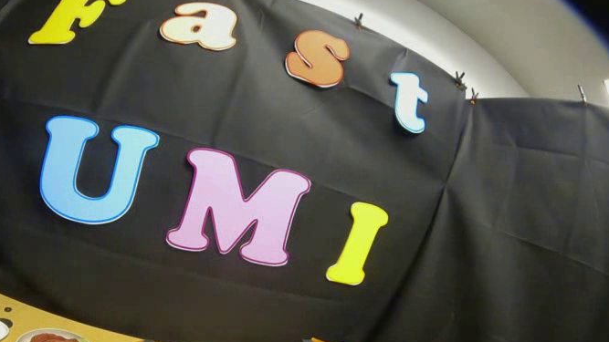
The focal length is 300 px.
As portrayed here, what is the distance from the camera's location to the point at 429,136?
120.1cm

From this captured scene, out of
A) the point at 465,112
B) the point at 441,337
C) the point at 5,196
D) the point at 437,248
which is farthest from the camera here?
the point at 465,112

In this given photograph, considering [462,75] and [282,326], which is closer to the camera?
[282,326]

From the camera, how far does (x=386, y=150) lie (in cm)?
109.0

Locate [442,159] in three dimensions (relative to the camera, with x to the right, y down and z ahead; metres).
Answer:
(0.603, -0.085, 1.214)

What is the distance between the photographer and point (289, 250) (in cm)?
88.5

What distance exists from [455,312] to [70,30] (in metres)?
1.851

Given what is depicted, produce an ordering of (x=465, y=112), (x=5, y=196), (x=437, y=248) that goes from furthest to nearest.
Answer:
(x=465, y=112)
(x=437, y=248)
(x=5, y=196)

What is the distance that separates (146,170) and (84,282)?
436 mm

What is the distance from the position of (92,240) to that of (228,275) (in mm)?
425

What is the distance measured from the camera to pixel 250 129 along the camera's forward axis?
0.897m

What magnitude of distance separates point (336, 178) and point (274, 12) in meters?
0.782

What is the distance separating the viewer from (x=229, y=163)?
33.50 inches

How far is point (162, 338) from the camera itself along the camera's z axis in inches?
27.32

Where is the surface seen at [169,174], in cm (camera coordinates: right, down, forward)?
(-37.6, 0.2, 78.3)

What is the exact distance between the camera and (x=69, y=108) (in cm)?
69.7

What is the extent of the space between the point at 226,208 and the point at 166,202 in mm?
174

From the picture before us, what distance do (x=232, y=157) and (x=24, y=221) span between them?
27.36 inches

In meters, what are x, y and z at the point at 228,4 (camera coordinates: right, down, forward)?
(-0.230, -0.760, 0.966)

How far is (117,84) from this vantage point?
0.766m

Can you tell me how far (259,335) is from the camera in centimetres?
81.0

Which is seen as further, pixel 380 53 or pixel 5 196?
pixel 380 53

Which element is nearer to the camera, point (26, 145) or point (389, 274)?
point (26, 145)
